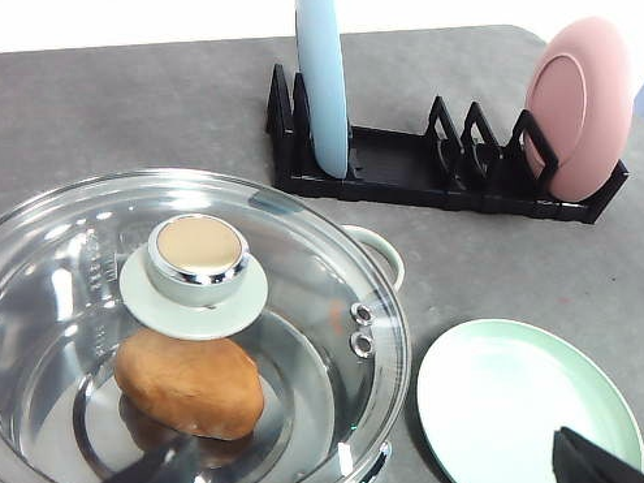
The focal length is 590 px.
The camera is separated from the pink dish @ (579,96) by 63.5 centimetres.
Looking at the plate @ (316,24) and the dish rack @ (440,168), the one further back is the dish rack.
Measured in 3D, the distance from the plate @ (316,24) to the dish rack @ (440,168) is 26.0 centimetres.
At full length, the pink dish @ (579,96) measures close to 19.3 centimetres.
